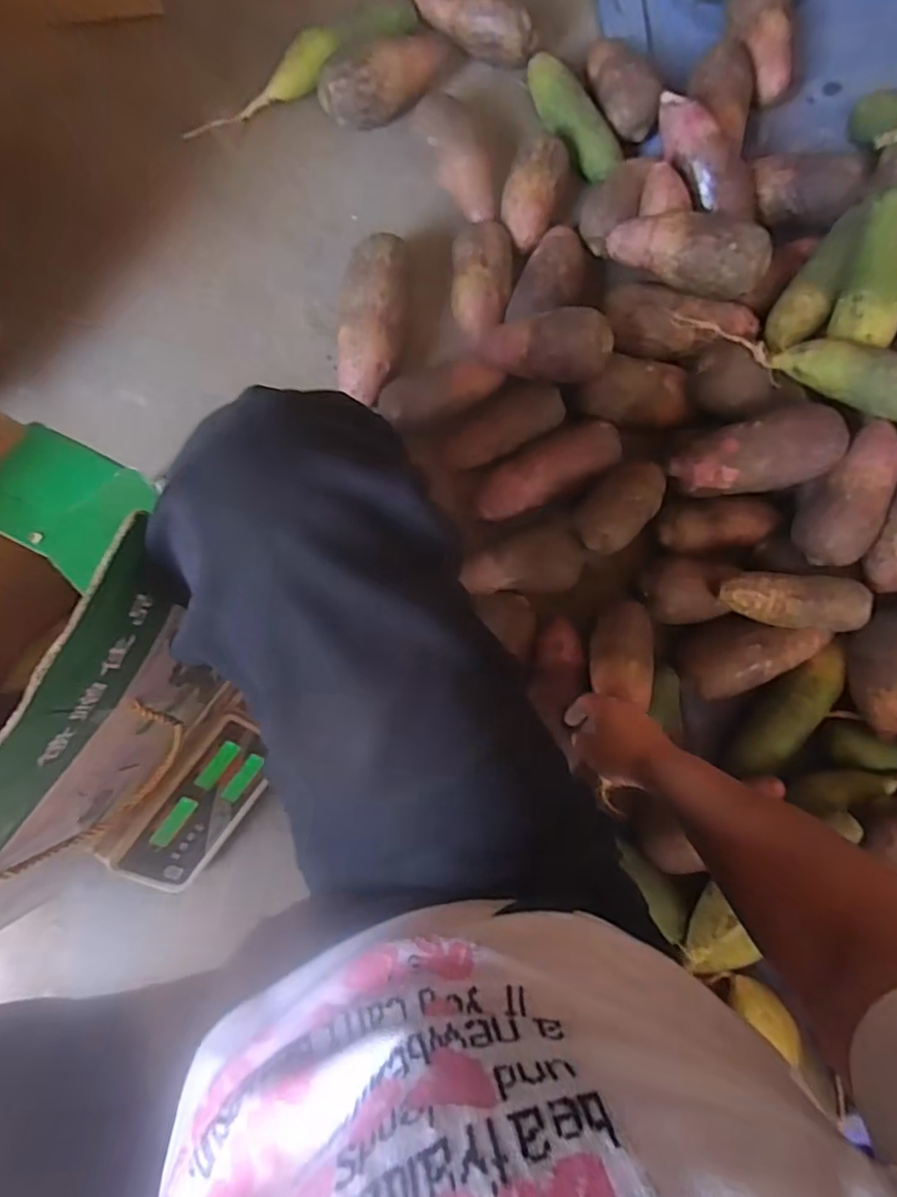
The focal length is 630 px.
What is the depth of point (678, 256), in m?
0.64
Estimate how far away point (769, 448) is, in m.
0.61
